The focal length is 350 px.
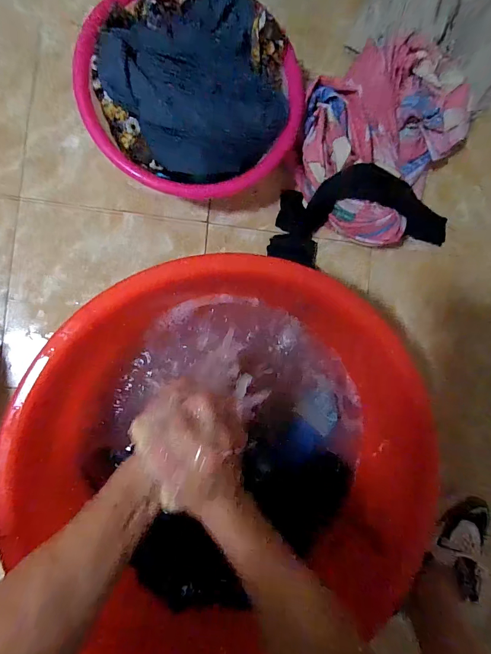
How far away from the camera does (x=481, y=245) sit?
694mm

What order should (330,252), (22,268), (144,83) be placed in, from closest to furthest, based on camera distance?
(144,83) < (22,268) < (330,252)

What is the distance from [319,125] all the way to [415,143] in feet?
0.639

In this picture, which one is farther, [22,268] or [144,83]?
[22,268]

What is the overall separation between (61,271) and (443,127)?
26.56 inches

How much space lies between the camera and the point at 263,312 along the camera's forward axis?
1.791 feet

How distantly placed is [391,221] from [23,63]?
0.630 m

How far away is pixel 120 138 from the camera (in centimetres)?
49.4

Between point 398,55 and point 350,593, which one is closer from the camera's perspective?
point 350,593

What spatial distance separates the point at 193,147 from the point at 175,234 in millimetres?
144

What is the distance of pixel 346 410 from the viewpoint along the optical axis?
0.567 m

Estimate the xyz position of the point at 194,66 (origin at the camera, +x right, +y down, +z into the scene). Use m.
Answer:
(-0.069, -0.350, 0.468)

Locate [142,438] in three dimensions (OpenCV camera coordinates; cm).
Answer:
(-9.8, 10.6, 33.1)

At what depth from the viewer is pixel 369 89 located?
1.914 feet

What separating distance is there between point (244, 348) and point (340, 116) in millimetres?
387

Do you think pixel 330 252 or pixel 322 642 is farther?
pixel 330 252

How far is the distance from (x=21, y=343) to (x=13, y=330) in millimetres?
23

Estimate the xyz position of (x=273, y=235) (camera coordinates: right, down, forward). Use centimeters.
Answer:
(4.9, -15.9, 60.3)

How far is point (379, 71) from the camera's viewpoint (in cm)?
57.5

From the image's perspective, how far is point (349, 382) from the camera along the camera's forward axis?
0.565 metres

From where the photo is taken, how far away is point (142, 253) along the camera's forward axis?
1.906ft

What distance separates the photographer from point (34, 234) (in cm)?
54.4

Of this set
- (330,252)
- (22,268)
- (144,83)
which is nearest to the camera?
(144,83)
